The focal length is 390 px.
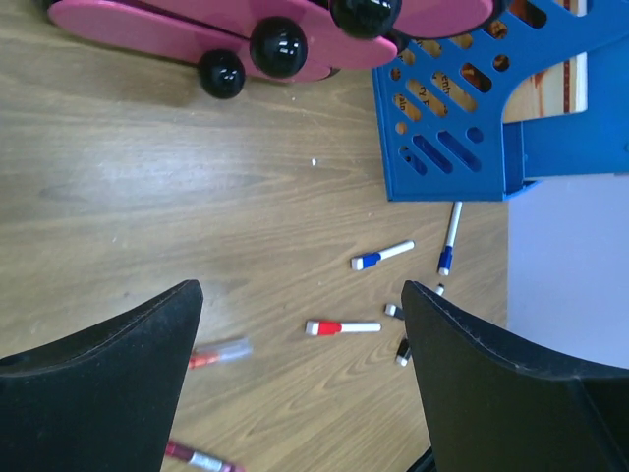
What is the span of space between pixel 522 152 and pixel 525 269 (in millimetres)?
429

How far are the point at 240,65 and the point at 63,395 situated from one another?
0.716 feet

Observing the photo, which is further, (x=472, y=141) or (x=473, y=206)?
(x=473, y=206)

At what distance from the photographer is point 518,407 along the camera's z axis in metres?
0.065

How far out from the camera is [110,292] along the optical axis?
0.240 meters

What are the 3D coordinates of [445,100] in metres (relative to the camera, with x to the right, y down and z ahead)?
(0.120, -0.130, 0.356)

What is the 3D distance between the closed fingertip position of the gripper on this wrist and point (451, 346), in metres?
0.067

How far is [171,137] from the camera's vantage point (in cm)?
26.0

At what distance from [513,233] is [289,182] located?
0.554 m

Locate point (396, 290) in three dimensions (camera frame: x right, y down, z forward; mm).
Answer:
(95, 60, 461)

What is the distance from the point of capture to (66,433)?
7.0 cm

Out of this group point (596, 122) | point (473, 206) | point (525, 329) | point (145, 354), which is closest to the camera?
point (145, 354)

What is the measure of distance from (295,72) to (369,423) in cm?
39.0

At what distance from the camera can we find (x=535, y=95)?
314 mm

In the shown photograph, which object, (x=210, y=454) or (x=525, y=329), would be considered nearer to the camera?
(x=210, y=454)

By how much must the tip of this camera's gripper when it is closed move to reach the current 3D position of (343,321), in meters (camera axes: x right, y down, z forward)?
(0.034, 0.064, 0.249)

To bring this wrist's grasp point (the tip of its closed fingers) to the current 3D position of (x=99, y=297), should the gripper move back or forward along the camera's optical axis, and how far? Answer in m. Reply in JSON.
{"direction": "forward", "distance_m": 0.087}

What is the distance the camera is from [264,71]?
0.201 m

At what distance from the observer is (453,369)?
0.095 m

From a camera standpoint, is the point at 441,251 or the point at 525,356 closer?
the point at 525,356

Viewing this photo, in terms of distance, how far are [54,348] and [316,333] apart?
0.287 meters

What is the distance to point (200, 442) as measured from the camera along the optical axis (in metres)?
0.291

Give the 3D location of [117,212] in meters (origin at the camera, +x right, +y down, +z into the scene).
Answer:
(-0.125, -0.017, 0.240)

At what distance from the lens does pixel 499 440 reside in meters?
0.072

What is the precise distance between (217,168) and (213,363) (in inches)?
5.84

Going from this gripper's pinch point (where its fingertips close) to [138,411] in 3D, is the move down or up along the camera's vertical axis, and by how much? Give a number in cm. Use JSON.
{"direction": "down", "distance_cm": 2.5}

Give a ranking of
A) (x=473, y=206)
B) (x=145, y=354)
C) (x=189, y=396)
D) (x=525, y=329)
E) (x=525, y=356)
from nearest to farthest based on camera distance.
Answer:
1. (x=525, y=356)
2. (x=145, y=354)
3. (x=189, y=396)
4. (x=473, y=206)
5. (x=525, y=329)
